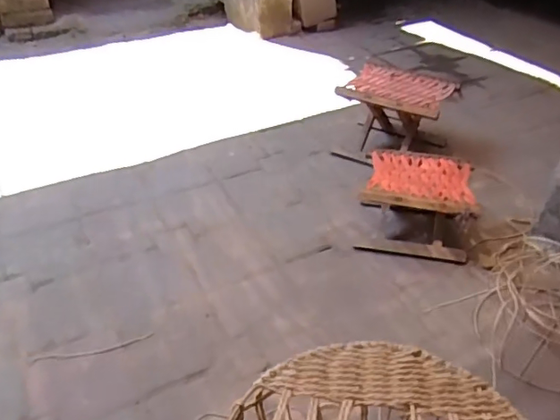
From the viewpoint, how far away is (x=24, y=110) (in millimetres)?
2021

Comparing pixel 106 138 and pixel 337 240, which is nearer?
pixel 337 240

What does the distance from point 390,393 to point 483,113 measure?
1.813 meters

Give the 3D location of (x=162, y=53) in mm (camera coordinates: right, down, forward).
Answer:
(-556, -743, 2458)

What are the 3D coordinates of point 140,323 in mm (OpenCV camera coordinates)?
(-317, 258, 1177)

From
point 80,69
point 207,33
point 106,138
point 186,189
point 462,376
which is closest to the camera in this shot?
point 462,376

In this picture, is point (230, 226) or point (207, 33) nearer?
point (230, 226)

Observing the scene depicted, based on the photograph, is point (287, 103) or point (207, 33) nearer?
point (287, 103)

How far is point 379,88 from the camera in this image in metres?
1.635

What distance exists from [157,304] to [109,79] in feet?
4.580

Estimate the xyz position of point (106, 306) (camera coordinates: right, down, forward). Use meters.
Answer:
(-0.406, 0.224, 1.213)

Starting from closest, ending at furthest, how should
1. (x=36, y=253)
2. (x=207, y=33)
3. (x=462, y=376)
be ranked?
(x=462, y=376), (x=36, y=253), (x=207, y=33)

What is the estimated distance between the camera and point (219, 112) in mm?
2040

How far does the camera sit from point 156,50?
247.7cm

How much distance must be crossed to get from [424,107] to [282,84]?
0.843 m

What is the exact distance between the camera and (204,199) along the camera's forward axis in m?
1.539

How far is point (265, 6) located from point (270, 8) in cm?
2.9

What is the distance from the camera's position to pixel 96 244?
4.489 feet

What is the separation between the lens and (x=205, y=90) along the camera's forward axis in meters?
2.205

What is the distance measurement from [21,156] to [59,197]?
30.3cm

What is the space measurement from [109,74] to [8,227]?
1080 mm

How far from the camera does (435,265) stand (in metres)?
1.348

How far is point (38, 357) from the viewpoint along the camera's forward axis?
3.543ft
